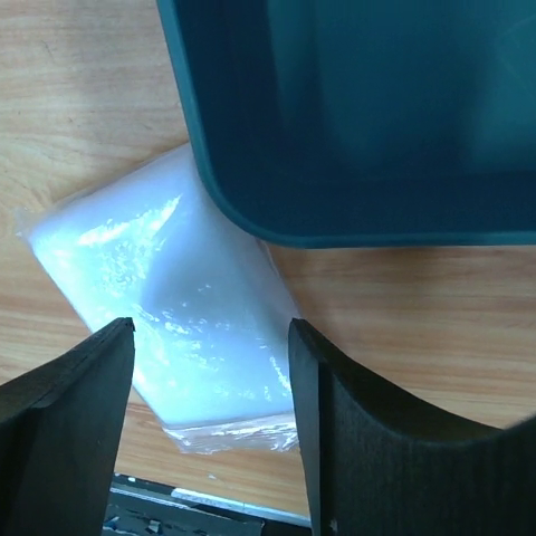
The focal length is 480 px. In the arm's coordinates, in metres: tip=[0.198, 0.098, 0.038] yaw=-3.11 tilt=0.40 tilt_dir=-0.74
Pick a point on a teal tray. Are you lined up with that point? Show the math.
Teal tray: pixel (444, 122)
Spot straight below the gripper: (216, 314)
Gap right in the picture ≈ 0.055 m
Gap up in the picture ≈ 0.063 m
Picture right, in the arm's axes = (cos(yaw), sin(yaw)) = (cos(-3.11), sin(-3.11)) = (-1.000, -0.032)
Picture up, in the arm's axes = (-sin(yaw), cos(yaw)) = (0.032, -1.000)
Move = gap right · picture right + gap up · picture up = 0.055 · (-1.000, -0.032) + 0.063 · (0.032, -1.000) = (-0.053, -0.065) m
New position = tip + move = (0.198, 0.098) + (-0.053, -0.065) = (0.145, 0.033) m
Distance to move = √((-0.053)² + (-0.065)²) = 0.084 m
Lined up (within 0.02 m)? 0.084 ≥ 0.02, so no
